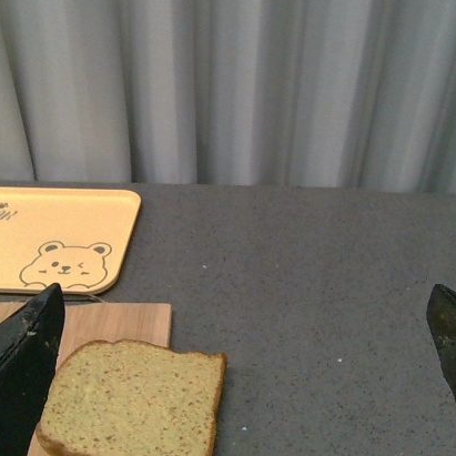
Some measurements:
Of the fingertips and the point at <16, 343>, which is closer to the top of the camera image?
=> the fingertips
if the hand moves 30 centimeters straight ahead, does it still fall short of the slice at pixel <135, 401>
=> no
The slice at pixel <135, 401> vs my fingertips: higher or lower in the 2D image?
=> lower
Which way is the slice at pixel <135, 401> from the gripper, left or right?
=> left
